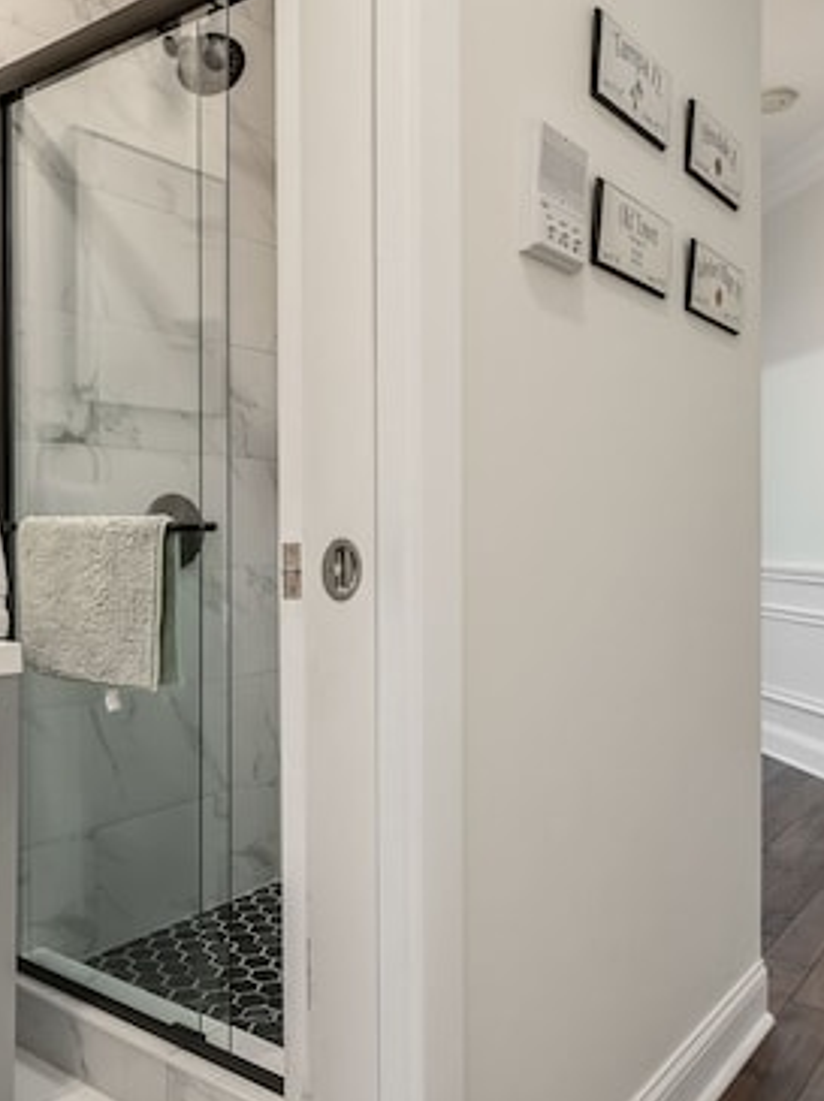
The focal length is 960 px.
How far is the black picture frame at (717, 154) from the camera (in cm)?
181.9
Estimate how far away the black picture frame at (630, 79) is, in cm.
151.3
